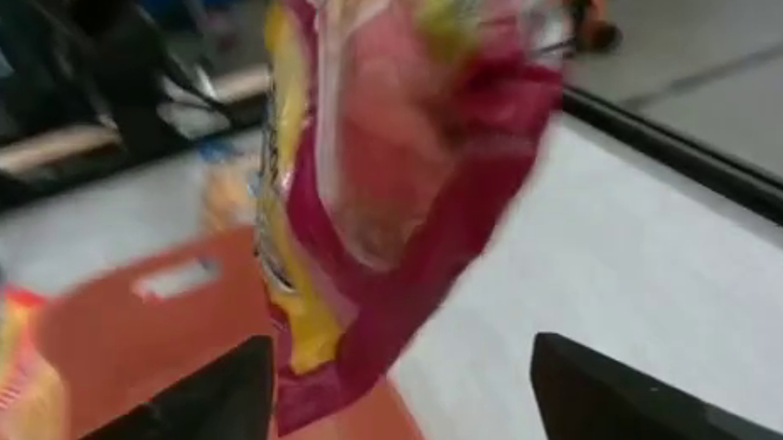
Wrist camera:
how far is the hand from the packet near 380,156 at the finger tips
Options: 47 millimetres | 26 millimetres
47 millimetres
